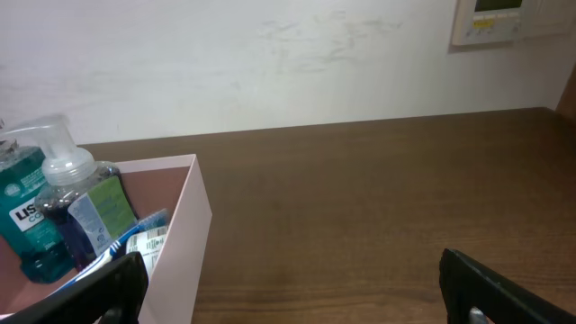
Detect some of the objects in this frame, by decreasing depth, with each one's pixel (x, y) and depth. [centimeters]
1. white wall control panel: [476, 22]; 54.4 cm
2. pink storage box: [175, 184]; 35.4 cm
3. teal mouthwash bottle: [41, 250]; 29.0 cm
4. clear pump bottle: [86, 200]; 28.5 cm

